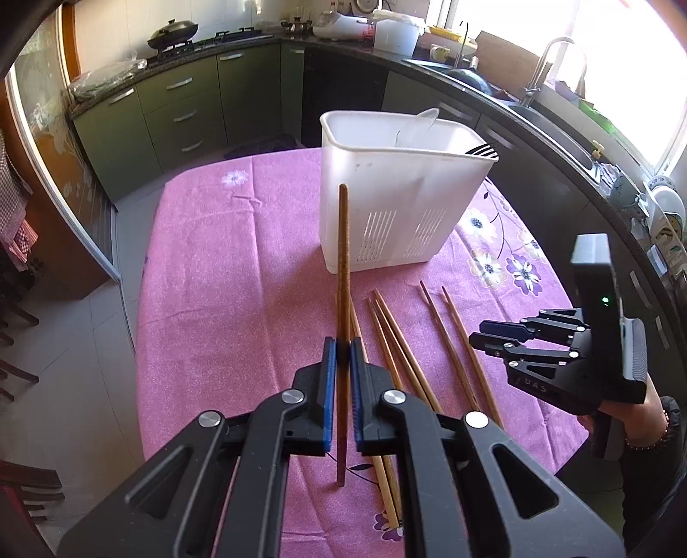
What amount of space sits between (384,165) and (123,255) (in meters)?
1.519

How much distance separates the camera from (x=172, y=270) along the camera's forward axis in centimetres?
27.0

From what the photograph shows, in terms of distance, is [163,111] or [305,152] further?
[163,111]

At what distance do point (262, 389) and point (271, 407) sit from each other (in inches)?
6.43

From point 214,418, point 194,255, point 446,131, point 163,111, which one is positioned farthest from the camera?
point 163,111

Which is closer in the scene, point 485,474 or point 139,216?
point 485,474

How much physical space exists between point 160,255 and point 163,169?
1513 millimetres

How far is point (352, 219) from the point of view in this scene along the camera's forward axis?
0.210 meters

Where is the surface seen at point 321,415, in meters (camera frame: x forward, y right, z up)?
(0.074, -0.006, -0.041)

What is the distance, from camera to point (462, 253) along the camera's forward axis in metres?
0.326

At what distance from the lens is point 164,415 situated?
0.187m

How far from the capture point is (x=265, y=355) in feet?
0.770

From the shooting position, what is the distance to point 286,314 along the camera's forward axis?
258 mm

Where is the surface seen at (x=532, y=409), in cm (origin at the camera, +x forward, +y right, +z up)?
(22.0, 22.2, -14.9)

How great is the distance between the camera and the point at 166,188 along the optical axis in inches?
13.56

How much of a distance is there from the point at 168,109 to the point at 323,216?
1.523 meters

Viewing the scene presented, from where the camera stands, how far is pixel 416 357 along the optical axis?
0.248 metres
